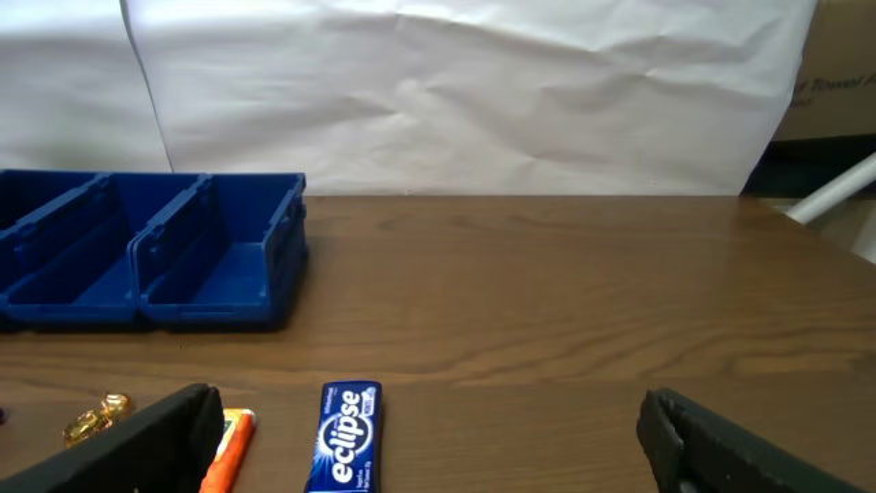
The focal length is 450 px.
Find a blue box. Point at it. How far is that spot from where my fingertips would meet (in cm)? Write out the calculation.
Where the fingertips would meet: pixel (436, 388), depth ≈ 9.9 cm
Blue box: pixel (342, 437), depth ≈ 25.8 cm
Ahead = object depth − fingertip depth = 25.8 − 9.9 = 15.9 cm
Right of the fingertips ≈ -5.4 cm
Down from the fingertips ≈ 7.7 cm
Straight-line distance = √(ahead² + right² + down²) = √(15.9² + (-5.4)² + 7.7²) = 18.5 cm
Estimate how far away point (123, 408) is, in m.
0.29
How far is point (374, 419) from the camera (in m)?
0.27
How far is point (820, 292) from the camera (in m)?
0.45
